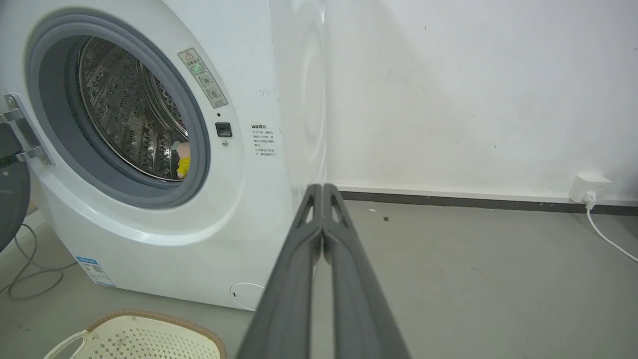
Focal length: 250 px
Between the surface at (x=171, y=231) and the surface at (x=194, y=44), the lens is nearest to the surface at (x=194, y=44).
Between the surface at (x=328, y=81) and the surface at (x=153, y=180), the more distant from the lens is the surface at (x=328, y=81).
The camera sees the surface at (x=508, y=283) at a depth of 0.650m.
The range from the camera to the surface at (x=558, y=172) is 0.814m.
From where the picture was taken, the surface at (x=555, y=268) is about 0.683m away.
Taking depth into account, the surface at (x=555, y=268) and the surface at (x=328, y=81) are 0.878m apart.
distance from the surface at (x=153, y=180) to the surface at (x=194, y=44) is roughly 0.369m
